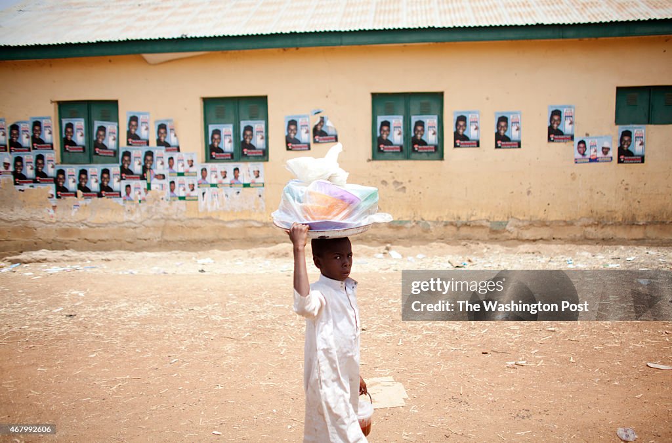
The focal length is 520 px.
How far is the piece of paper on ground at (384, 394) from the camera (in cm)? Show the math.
Edge pixels: (369, 392), (407, 392)
True size ~ 26.9 cm
Size in the image = 407 - 369 = 38 px
Distance from the camera = focal length * true size / size in the image = 520 * 26.9 / 38 = 368.1 cm
